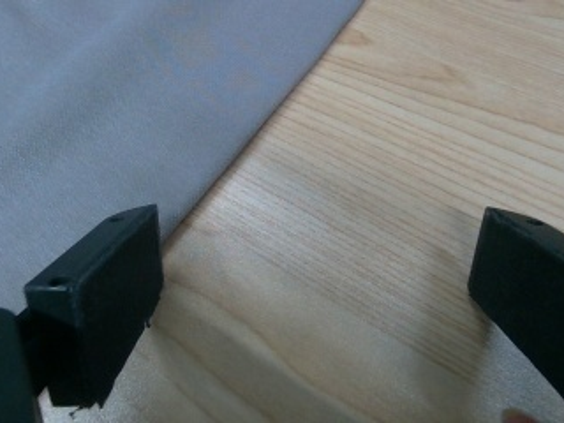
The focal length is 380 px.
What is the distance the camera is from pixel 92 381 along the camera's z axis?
63 mm

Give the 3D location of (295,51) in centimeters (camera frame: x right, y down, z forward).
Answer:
(0.5, -5.9, 14.2)

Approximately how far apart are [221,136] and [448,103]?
0.256ft

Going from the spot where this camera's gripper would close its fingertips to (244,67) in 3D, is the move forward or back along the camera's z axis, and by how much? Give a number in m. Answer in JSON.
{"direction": "forward", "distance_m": 0.026}

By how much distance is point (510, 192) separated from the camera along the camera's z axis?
115 millimetres

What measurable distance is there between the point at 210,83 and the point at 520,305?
11.3 cm

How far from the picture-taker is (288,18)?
0.15 metres

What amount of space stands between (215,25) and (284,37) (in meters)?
0.03

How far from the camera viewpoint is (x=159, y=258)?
8.7cm

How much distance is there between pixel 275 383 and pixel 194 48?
0.390 ft

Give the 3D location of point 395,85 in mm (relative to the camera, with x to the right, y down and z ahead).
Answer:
(40, -44, 135)

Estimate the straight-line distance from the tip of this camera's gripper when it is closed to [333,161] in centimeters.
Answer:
2.5

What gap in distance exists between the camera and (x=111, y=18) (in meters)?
0.15

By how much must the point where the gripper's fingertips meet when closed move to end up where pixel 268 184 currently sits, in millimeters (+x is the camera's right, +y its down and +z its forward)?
(-12, -15, 4)

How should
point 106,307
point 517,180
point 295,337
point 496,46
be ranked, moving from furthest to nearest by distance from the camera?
point 496,46 → point 517,180 → point 295,337 → point 106,307

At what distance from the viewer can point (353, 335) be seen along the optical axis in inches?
3.78

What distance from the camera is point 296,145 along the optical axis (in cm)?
12.3

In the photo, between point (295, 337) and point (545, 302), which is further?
point (295, 337)

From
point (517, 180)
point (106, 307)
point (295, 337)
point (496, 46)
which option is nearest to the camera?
point (106, 307)

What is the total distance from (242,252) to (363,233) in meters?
0.04

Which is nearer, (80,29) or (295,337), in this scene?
(295,337)

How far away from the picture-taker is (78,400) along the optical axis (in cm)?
6.3

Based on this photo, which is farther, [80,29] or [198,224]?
[80,29]

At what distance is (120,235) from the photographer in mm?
73

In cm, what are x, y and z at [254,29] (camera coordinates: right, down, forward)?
(-1.1, -7.1, 14.8)

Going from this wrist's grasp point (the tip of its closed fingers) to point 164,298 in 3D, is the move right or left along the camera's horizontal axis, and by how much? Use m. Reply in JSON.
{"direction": "left", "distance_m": 0.038}

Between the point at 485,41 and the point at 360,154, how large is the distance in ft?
0.24
